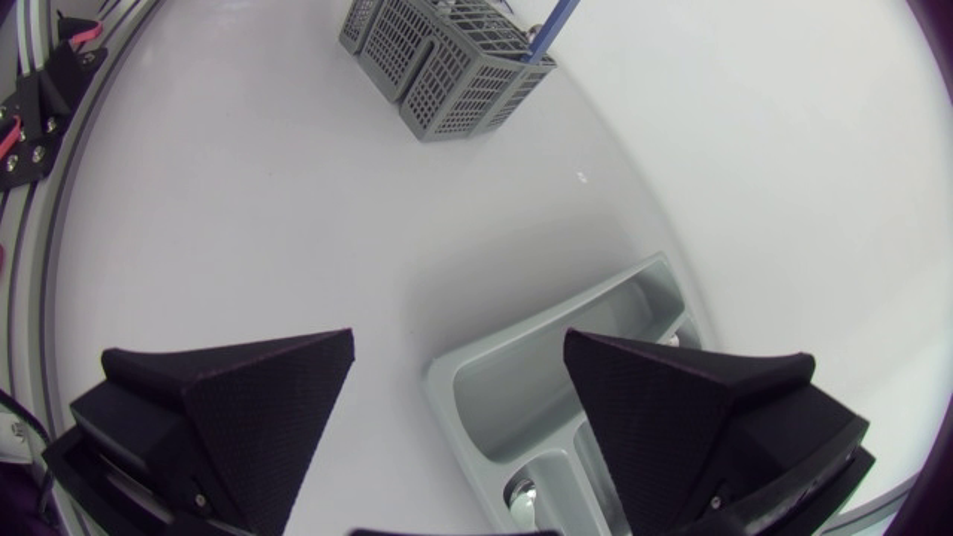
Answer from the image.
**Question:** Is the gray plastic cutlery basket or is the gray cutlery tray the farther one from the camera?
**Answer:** The gray plastic cutlery basket.

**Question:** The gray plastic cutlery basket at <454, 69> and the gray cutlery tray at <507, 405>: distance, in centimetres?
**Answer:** Roughly 29.1 centimeters.

